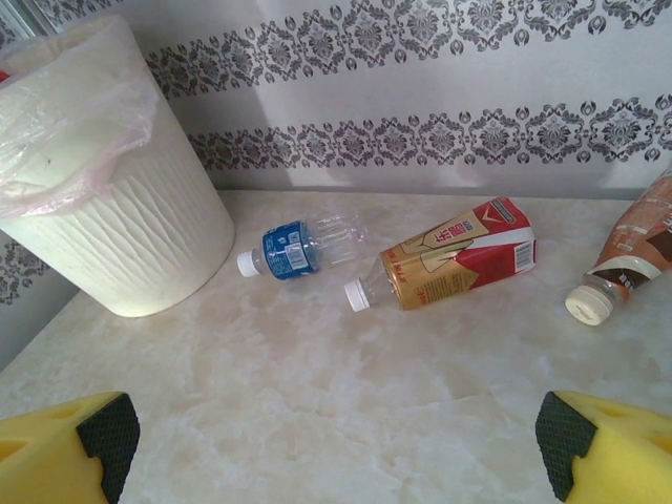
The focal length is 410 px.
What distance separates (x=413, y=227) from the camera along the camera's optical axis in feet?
1.661

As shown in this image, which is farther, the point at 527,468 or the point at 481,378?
the point at 481,378

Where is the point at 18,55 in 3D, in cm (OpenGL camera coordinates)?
(-40.9, 25.9, -52.7)

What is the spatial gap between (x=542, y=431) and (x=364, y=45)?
1.462ft

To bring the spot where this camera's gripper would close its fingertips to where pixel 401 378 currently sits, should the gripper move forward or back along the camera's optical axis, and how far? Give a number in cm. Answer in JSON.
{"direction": "forward", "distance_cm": 28.1}

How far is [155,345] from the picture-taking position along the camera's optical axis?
508 mm

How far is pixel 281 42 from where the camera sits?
485 mm

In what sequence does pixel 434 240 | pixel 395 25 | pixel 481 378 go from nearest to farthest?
pixel 481 378, pixel 434 240, pixel 395 25

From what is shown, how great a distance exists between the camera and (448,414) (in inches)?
13.34

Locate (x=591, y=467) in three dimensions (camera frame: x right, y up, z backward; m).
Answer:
(0.047, -0.039, -0.075)

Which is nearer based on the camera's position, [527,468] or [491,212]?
[527,468]

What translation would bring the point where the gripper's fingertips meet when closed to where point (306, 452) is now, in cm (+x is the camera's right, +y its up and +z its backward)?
(-2.7, -13.3, -26.1)

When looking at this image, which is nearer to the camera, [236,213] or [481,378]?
[481,378]

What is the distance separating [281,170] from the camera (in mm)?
647

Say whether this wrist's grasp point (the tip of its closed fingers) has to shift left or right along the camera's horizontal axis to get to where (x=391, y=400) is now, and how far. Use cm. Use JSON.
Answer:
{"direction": "right", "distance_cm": 4.8}

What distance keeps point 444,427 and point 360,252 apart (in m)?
0.233

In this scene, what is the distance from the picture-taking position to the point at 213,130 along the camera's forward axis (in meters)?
0.642

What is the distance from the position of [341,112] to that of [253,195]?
22.9 centimetres

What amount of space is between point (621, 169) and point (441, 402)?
312 mm

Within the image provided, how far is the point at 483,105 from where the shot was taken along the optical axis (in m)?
0.441

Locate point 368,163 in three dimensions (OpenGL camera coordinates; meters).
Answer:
(0.043, 0.127, -0.565)

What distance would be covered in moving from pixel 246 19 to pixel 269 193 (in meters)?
0.259

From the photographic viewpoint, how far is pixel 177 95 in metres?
0.616

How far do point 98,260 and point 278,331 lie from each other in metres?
0.223

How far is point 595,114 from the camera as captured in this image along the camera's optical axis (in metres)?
0.402

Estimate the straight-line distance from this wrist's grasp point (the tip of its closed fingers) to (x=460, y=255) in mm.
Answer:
305

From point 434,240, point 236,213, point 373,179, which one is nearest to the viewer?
point 434,240
